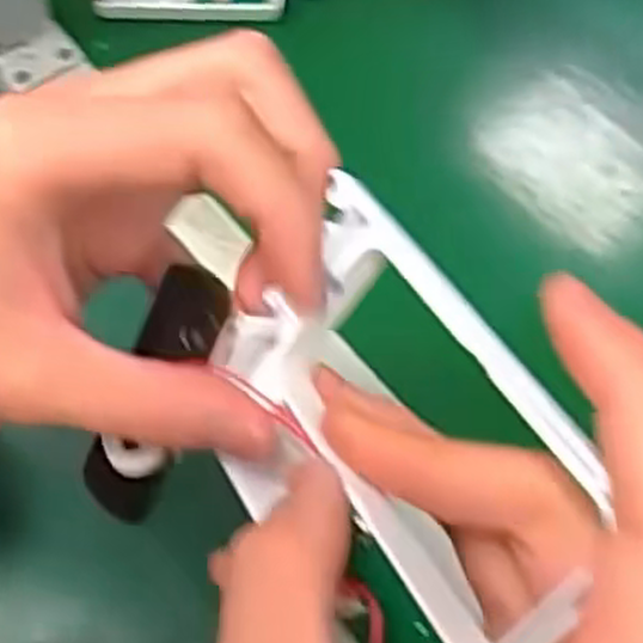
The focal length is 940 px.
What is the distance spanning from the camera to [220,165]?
17.6cm

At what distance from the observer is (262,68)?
195mm

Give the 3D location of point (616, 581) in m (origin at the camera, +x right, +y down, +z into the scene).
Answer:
(0.040, 0.036, 0.139)

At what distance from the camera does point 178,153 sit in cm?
17.6

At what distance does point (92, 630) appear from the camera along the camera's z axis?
1.163 feet

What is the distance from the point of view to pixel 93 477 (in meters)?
0.224

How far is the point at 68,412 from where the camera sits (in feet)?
0.639

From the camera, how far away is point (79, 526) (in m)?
0.367

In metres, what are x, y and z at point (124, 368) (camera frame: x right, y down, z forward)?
(-0.042, 0.010, 0.195)

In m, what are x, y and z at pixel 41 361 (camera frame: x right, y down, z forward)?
(-0.059, 0.008, 0.194)

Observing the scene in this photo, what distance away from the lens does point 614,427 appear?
0.471 feet

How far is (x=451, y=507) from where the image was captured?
7.15 inches
